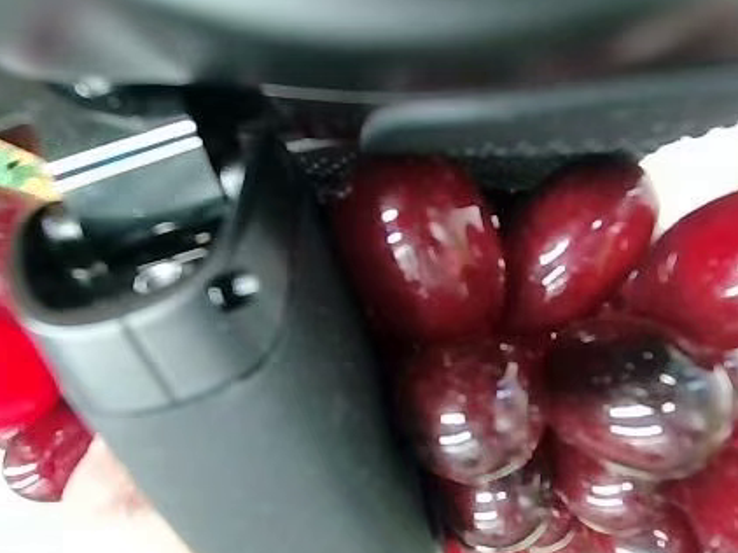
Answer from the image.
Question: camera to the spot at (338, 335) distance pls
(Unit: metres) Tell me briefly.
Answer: Somewhere near 0.062 meters.

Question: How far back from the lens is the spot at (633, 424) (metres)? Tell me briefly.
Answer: Close to 0.065 meters.

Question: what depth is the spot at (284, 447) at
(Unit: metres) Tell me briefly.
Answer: Close to 0.057 meters.

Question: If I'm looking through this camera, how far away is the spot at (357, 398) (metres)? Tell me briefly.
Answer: Approximately 0.064 meters.

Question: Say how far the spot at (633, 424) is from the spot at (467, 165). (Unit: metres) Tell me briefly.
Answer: Straight line: 0.040 meters.

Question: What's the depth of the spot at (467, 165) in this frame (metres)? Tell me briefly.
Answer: About 0.071 meters.

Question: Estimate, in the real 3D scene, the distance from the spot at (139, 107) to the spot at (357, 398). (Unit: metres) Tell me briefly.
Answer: It comes to 0.039 meters.

